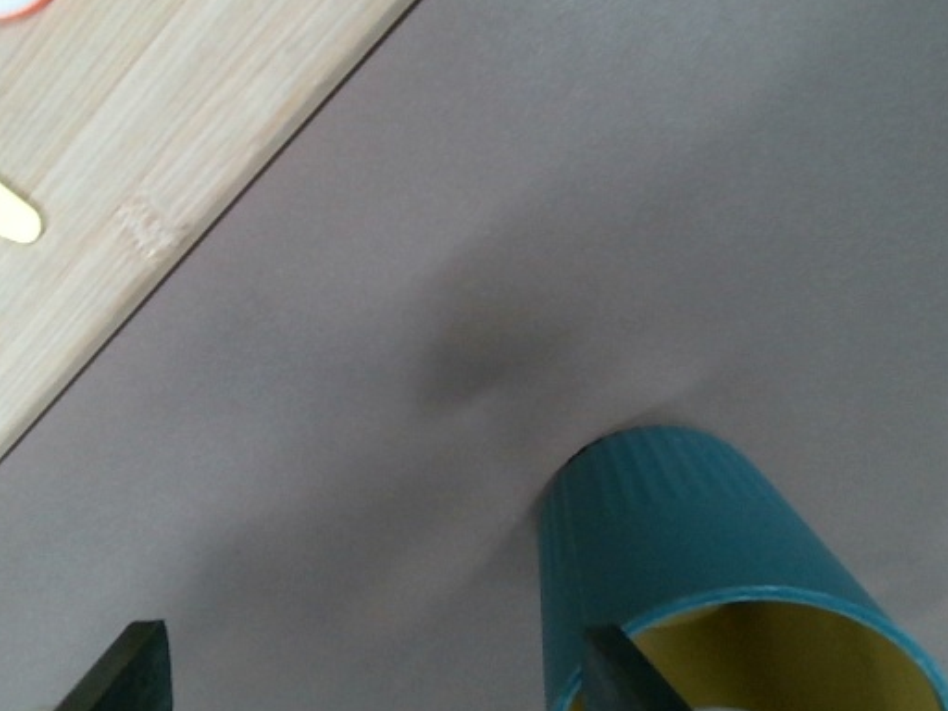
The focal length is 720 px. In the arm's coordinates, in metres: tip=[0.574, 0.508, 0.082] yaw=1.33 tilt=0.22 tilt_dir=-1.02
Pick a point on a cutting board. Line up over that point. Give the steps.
Cutting board: pixel (130, 106)
Going straight down, the gripper lands at: (429, 486)
Offset right in the image: about -0.079 m
Offset up in the image: about 0.120 m
Image right, in the arm's axes = (cos(yaw), sin(yaw)) = (cos(1.33), sin(1.33)) = (0.238, 0.971)
Image up, in the arm's axes = (-sin(yaw), cos(yaw)) = (-0.971, 0.238)
Move = offset right * image right + offset up * image up = -0.079 * (0.238, 0.971) + 0.120 * (-0.971, 0.238) = (-0.135, -0.048) m
Target = tip + move = (0.574, 0.508) + (-0.135, -0.048) = (0.439, 0.460) m
Length of the move = sqrt((-0.135)^2 + (-0.048)^2) = 0.143 m
Already lined up (within 0.02 m)? 0.143 >= 0.02, so no
